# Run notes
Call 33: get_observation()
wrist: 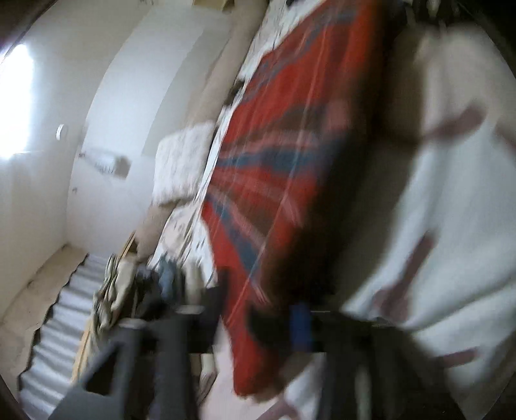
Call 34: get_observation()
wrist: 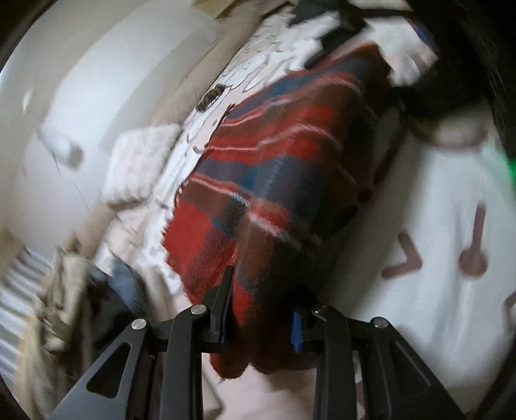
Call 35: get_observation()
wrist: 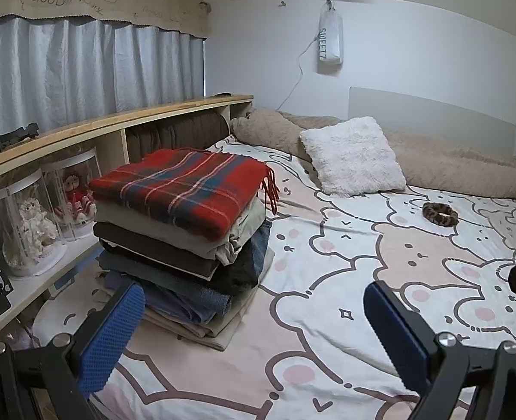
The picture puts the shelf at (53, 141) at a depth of 40.4 cm.
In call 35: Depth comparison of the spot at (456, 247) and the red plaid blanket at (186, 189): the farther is the spot at (456, 247).
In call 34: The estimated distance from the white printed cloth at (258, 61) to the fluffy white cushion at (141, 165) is 59.5 cm.
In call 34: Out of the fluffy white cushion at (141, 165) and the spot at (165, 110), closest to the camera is the fluffy white cushion at (141, 165).
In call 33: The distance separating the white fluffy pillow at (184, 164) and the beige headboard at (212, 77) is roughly 59.1 cm.
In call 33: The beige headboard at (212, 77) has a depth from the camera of 91.6 cm.
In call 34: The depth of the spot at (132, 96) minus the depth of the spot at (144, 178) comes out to 24.7 cm.
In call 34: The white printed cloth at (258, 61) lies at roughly 51.3 cm from the camera.
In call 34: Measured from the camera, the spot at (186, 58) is 103.3 cm away.
